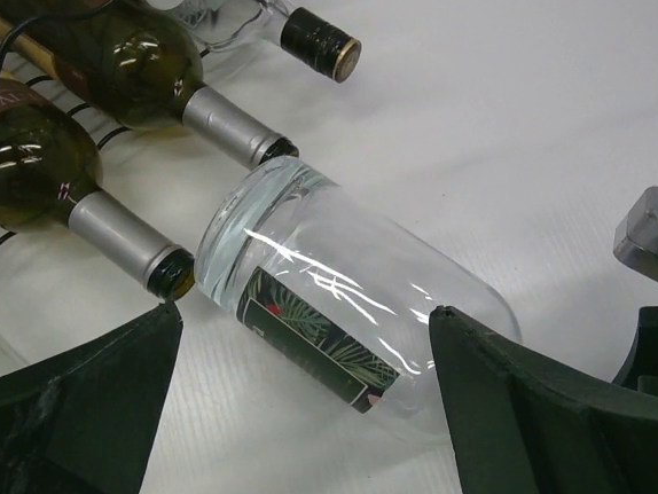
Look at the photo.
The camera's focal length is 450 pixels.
1. What's the as-the-crow-flies distance from the point at (531, 72) to the point at (241, 326) (cm)? A rough figure will do. Spell it out.
thirty centimetres
2. Which of these is closer to the viewer: the point at (70, 177) or the point at (464, 371)?
the point at (464, 371)
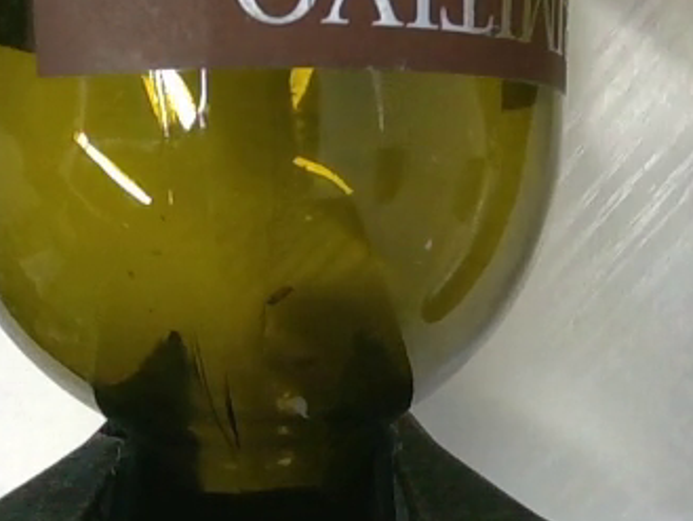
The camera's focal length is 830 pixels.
3. What's the as-the-crow-flies distance from the point at (205, 473) to the point at (592, 283) (cm)? A rough figure will do. Spell it out.
eight centimetres
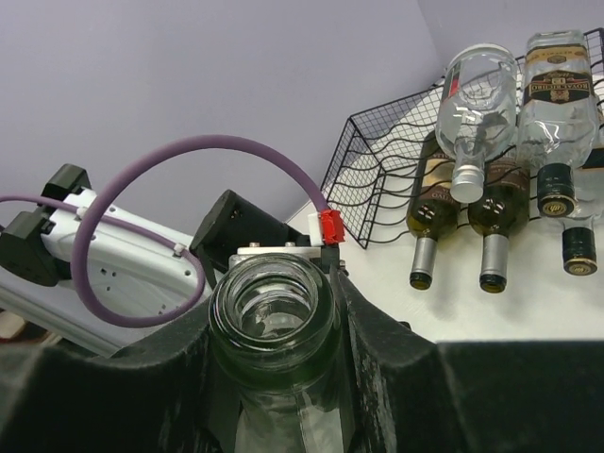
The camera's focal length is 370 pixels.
4. What's the as-the-crow-flies distance from the point at (556, 295) to the point at (329, 15) (cm)? A rough figure will do. Spell it out.
sixty-six centimetres
